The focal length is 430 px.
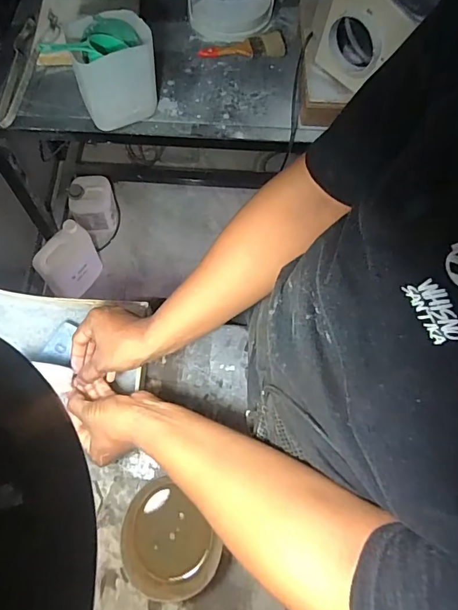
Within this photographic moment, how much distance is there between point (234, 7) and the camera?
921 mm

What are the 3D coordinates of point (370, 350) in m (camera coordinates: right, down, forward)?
(0.098, 0.027, 0.335)

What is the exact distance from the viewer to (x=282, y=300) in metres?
0.429

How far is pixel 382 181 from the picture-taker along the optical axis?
38.4cm

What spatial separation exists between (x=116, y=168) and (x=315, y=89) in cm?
83.0

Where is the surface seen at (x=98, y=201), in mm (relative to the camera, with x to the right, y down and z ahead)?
(-429, -346, 1344)

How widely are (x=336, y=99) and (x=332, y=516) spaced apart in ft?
2.368

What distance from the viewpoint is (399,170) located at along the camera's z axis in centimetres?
37.7

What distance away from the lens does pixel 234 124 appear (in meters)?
0.860

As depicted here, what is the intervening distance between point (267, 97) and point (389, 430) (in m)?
0.789

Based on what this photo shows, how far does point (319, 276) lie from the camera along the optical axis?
372mm

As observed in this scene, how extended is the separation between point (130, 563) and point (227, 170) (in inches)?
53.99

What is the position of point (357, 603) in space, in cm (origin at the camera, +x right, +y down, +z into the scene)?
(7.9, 18.4, 33.3)

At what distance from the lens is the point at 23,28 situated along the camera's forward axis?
85.0 cm

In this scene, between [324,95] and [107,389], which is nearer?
[107,389]

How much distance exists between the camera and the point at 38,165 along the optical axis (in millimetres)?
1304

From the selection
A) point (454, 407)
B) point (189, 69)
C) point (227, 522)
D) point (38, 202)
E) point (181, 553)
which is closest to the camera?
point (454, 407)

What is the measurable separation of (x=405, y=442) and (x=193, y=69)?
0.880 meters

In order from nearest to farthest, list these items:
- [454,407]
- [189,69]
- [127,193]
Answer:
[454,407], [189,69], [127,193]

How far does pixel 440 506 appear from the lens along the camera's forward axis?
26.1 centimetres

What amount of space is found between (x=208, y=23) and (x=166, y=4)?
20.8 centimetres

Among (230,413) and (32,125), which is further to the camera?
(32,125)

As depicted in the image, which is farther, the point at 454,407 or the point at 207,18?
the point at 207,18
